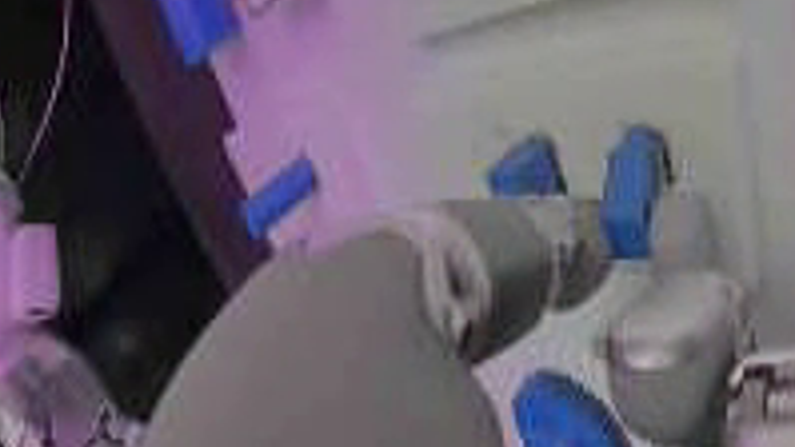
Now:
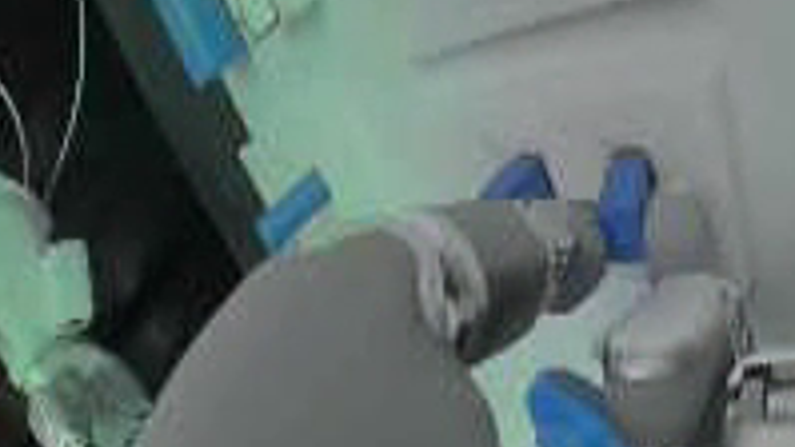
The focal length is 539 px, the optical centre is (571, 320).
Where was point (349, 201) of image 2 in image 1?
[340, 190]
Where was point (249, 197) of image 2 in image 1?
[230, 185]
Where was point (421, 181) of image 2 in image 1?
[418, 168]
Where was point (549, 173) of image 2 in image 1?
[556, 158]
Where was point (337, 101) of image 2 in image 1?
[333, 83]
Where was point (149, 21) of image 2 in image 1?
[139, 0]
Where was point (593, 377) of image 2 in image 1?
[589, 378]
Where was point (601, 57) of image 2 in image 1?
[619, 38]
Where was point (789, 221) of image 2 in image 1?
out of view
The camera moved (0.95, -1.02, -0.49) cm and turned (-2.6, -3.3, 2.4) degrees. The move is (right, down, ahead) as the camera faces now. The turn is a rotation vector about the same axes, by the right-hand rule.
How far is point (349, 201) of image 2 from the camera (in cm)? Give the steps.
Same point in image 1: (340, 190)
Lens distortion: too large to triangulate
Depth by eye ≈ 25.6 cm
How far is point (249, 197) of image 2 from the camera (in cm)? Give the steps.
Same point in image 1: (230, 185)
Lens distortion: too large to triangulate
Depth by eye ≈ 39.0 cm
